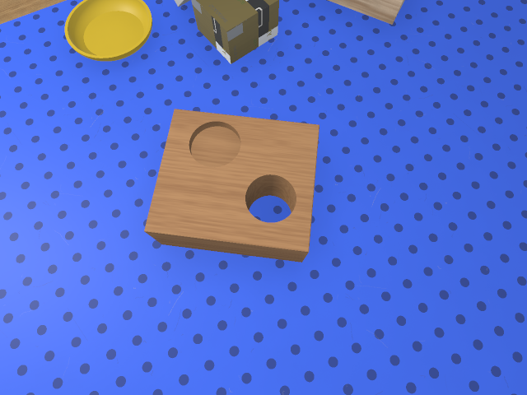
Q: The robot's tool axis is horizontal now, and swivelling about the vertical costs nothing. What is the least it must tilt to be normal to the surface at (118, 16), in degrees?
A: 90
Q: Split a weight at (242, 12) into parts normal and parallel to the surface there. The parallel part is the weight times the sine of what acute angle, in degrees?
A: 0
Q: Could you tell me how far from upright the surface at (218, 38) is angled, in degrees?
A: 0
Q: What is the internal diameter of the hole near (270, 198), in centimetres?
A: 3.7
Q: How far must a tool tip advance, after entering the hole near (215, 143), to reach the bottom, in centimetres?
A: 0.8
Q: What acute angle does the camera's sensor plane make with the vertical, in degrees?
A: 71
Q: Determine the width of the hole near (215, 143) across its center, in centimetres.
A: 3.9
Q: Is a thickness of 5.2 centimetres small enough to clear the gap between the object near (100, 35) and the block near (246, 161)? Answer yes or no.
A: yes
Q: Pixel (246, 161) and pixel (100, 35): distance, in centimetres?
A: 22.6
